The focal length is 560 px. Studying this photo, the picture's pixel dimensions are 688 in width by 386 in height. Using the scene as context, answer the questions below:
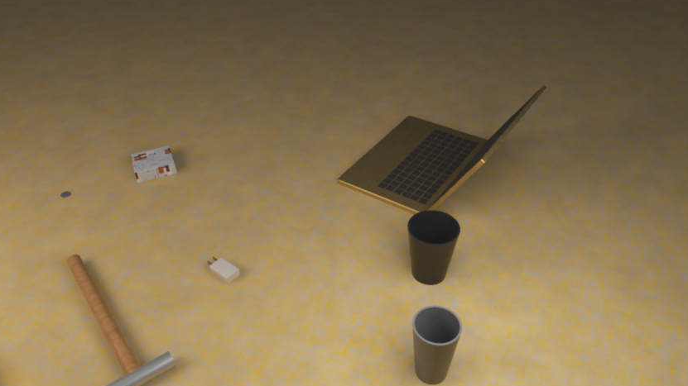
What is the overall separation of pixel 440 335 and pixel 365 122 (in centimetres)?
69.5

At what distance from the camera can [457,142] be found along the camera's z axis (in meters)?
1.296

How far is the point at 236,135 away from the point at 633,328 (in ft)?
3.049

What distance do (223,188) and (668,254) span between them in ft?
2.867

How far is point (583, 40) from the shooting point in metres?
1.756

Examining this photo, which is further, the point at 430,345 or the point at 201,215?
the point at 201,215

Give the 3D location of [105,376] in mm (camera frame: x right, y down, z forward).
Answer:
(-359, 277, 843)

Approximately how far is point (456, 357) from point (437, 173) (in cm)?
45.3

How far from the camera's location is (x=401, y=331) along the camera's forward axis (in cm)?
89.8

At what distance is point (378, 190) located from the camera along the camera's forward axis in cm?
116.4

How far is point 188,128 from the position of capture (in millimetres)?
1391

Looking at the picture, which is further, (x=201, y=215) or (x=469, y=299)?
(x=201, y=215)

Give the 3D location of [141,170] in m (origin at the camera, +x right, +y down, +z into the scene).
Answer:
(-0.437, -0.048, 1.207)

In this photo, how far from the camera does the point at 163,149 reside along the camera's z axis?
50.04 inches

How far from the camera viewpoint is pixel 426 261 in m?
0.930

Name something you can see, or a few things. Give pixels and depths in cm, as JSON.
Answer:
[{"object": "box", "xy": [153, 164], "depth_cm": 122.6}, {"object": "cup", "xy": [431, 255], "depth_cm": 91.6}, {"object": "laptop", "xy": [424, 162], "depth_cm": 123.7}]

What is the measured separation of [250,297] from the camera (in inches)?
37.80

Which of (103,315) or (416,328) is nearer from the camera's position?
(416,328)
